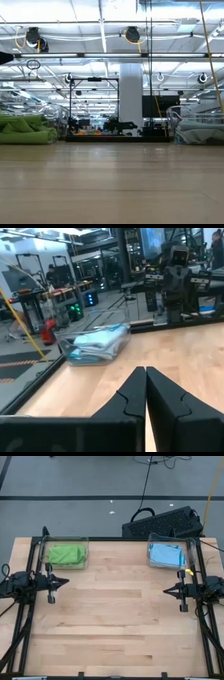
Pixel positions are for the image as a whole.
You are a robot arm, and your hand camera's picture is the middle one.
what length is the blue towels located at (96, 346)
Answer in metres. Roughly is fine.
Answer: 0.19m.
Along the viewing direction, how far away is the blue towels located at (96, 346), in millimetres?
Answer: 571mm.
